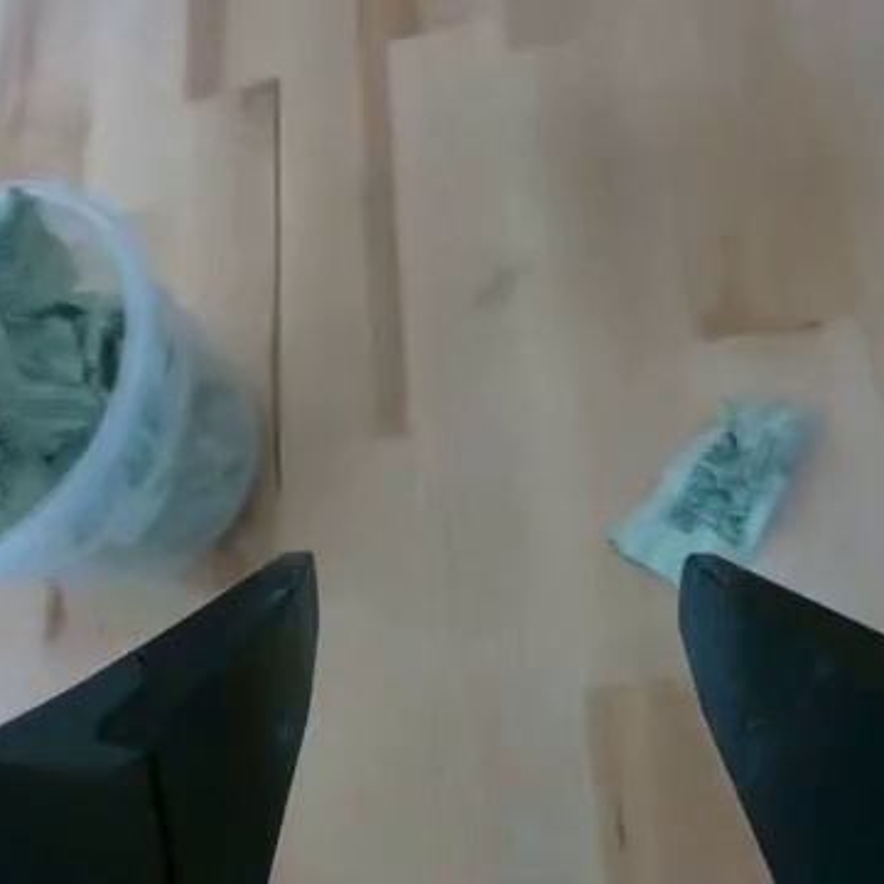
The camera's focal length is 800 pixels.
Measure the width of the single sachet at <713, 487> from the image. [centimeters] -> 2.9
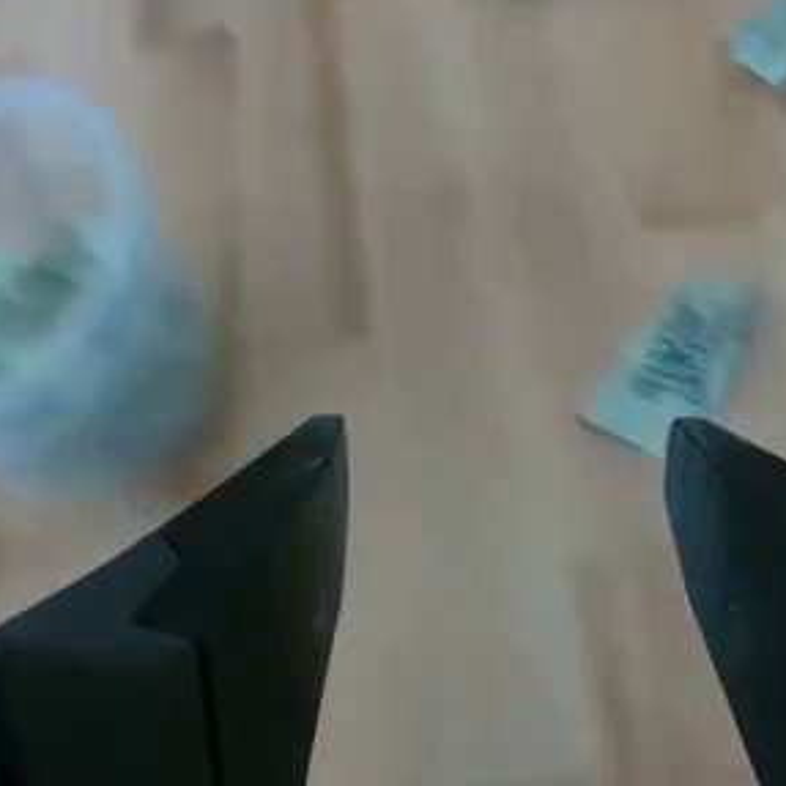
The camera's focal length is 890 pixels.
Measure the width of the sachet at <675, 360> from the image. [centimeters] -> 3.0
